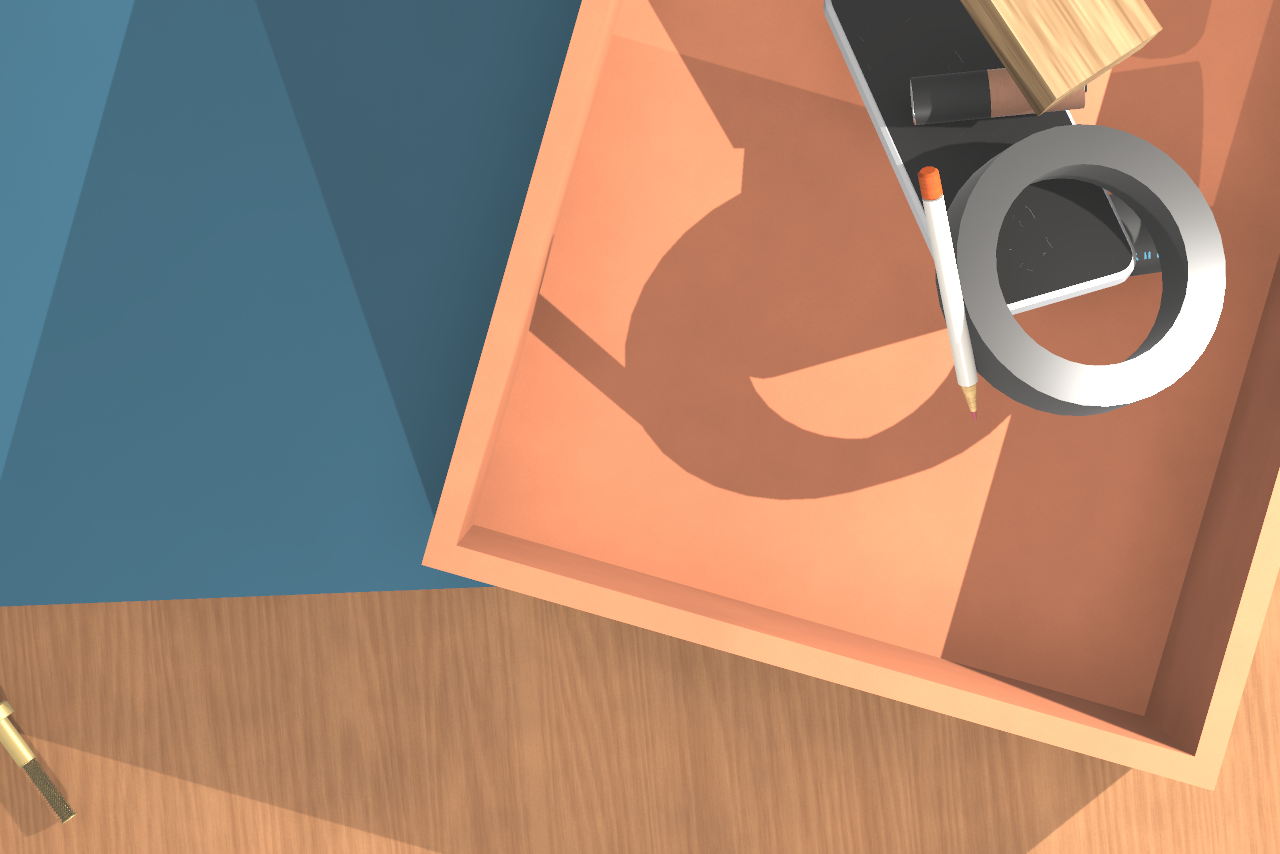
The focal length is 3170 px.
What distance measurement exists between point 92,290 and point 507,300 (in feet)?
0.686

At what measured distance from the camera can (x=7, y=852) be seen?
1278mm

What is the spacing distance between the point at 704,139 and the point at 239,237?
0.190 metres

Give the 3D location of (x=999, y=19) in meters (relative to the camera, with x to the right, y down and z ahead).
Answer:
(0.132, -0.149, 1.163)

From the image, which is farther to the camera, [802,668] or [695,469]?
[695,469]

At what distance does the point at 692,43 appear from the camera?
126.3 cm

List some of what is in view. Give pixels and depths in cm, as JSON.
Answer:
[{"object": "bolt", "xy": [31, 764], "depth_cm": 126.7}]

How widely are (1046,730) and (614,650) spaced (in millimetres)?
200

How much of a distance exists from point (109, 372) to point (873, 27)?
0.333 m

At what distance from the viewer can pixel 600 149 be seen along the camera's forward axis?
126.4 cm

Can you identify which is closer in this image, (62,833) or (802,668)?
(802,668)

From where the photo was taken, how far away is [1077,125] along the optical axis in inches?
46.46

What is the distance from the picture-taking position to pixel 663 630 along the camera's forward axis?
115.4 cm

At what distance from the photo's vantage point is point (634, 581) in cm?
121.8

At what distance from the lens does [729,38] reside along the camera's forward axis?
1.263m

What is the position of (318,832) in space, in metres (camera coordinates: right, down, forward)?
(-0.129, 0.163, 1.278)

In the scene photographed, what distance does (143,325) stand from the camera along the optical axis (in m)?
1.270
